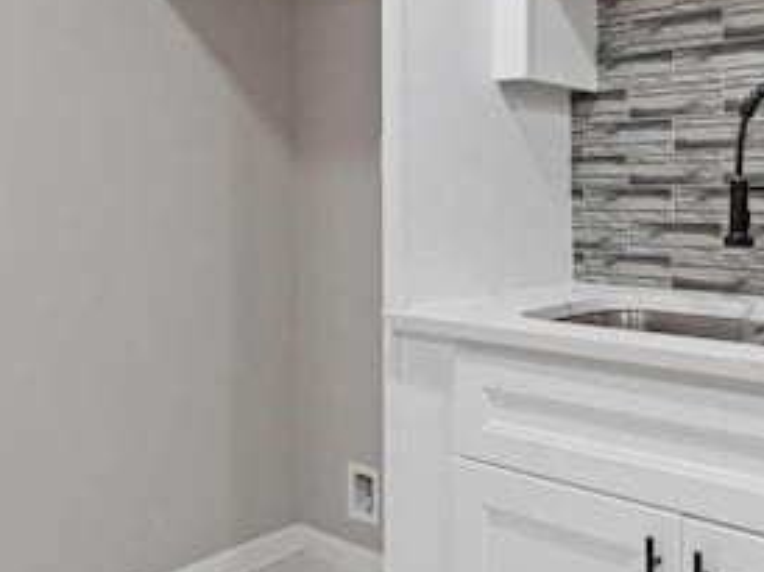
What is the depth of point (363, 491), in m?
2.500
